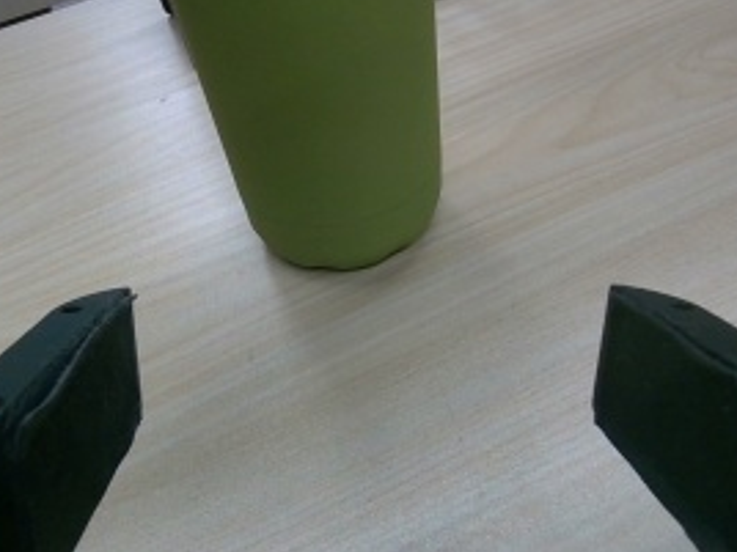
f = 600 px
(1) What's the as-the-crow-flies distance from the spot at pixel column 45, row 536 to the spot at pixel column 353, row 42, in centimetres? Tell me briefly.
Solution: 12.7 cm or so.
(2) Say the depth of the spot at pixel column 567, row 53. Measure in centimetres. Tell me briefly.
Solution: Looks like 28.6 cm.
(3) Which object has the greater depth, the spot at pixel column 45, row 536 or the spot at pixel column 598, row 492? Tell me briefly.
Solution: The spot at pixel column 598, row 492, I'd say.
(4) In three-dimensional space, how far apart are the spot at pixel column 42, row 394 and the spot at pixel column 94, row 308, in centimetres? Answer in a sentence.
Solution: That's roughly 2.0 cm.
(5) From the viewpoint of this shot, is the spot at pixel column 353, row 42 under 10 cm away? Return a boolean.
Solution: False
(6) Is the spot at pixel column 435, row 429 in front of the spot at pixel column 94, row 308, as seen from the camera? Return a boolean.
Solution: False
(7) Kindly provide the distance between the spot at pixel column 598, row 492 and the spot at pixel column 435, row 429. Measure in centimetres. Tell me briefly.
Solution: Somewhere around 4.0 cm.
(8) I want to know how far the spot at pixel column 42, row 394 is from the camera. Measure in centimetres. Tell me briefly.
Solution: Somewhere near 6.7 cm.
